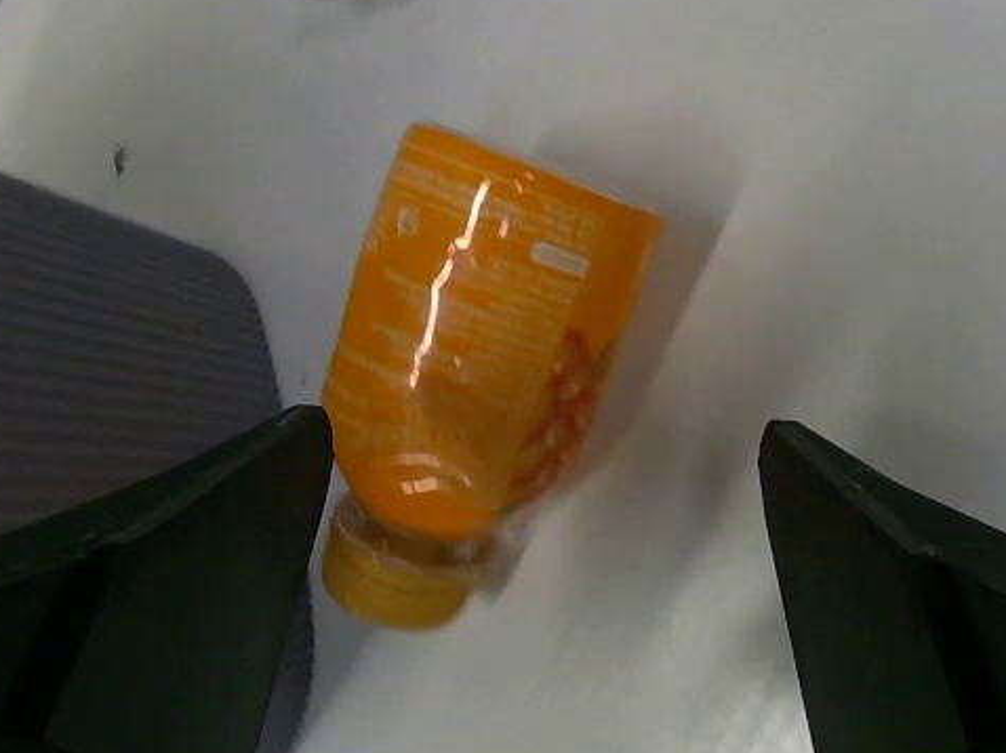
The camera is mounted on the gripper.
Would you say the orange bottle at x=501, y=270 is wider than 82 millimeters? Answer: no
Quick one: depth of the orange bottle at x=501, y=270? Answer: around 167 millimeters
